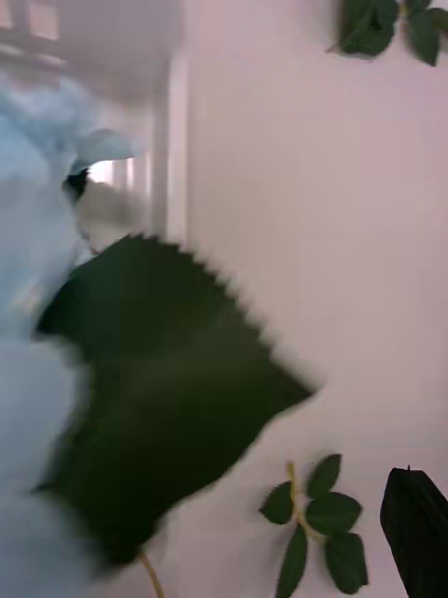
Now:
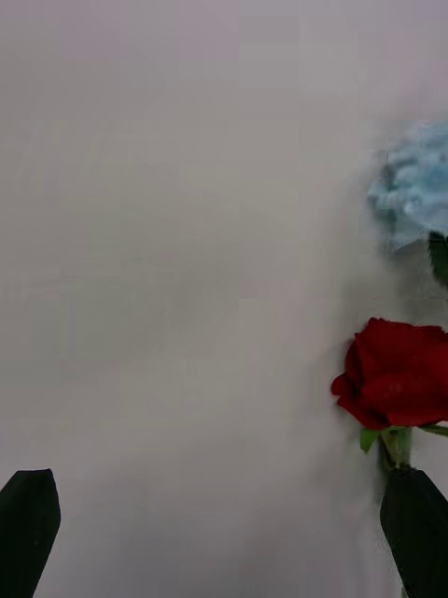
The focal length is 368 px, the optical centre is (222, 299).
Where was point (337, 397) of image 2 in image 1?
out of view
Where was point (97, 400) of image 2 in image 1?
[368, 286]
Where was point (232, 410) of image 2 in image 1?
[423, 325]
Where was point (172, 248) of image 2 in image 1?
[417, 223]
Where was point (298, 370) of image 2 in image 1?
out of view
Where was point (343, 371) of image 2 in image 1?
out of view
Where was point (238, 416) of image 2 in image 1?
[425, 329]
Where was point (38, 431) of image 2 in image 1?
[342, 289]
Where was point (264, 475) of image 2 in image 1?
[429, 370]
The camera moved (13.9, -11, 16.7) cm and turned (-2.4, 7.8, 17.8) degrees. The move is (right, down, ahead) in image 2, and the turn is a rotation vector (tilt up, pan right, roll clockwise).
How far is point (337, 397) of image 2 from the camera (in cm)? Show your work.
In image 1: out of view, so can't triangulate
Depth ≈ 25.2 cm
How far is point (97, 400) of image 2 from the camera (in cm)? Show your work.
In image 1: (368, 286)
Lens distortion: small
With the camera's turn undone = (368, 286) rotated by (2.4, -7.8, -17.8) degrees = (301, 237)
Shift in x = 301 - 97 = 204 px
Pixels from centre = 301 - 222 = 79 px
Depth = (focal length * move right - pixels from centre * move ahead) / shift = (368 * 13.9 - 79 * 16.7) / 204 = (5115.2 - 1319.3) / 204 = 3795.9 / 204 = 18.6 cm
